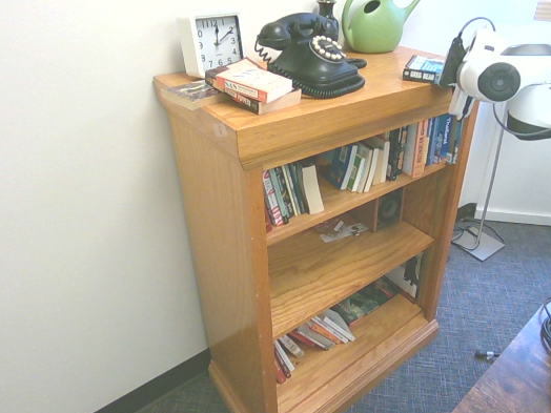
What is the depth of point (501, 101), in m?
0.739
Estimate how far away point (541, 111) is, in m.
0.766
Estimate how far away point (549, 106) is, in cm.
76.3
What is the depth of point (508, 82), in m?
0.723
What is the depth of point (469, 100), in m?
0.895
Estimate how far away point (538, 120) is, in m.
0.770
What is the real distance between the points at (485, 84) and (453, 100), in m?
0.217
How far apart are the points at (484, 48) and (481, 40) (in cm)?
1.8
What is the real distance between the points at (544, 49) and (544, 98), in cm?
8.5
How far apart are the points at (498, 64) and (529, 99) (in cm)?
10.2
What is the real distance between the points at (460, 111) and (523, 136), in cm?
16.3
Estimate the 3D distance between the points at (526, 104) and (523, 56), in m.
0.088
